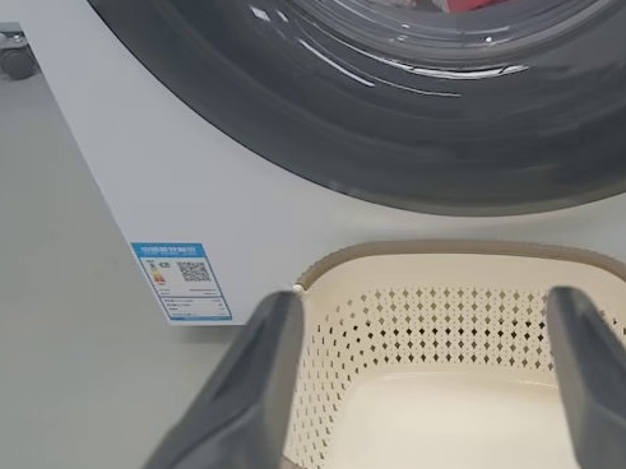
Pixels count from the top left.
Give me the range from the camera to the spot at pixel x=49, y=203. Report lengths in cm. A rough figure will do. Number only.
94
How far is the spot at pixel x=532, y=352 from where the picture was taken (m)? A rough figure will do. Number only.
0.56
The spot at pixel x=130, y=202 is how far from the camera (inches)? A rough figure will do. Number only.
22
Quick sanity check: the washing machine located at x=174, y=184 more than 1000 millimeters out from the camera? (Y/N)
N
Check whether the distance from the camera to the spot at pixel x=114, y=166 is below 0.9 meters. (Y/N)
Y
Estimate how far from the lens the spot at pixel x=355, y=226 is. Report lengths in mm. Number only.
537
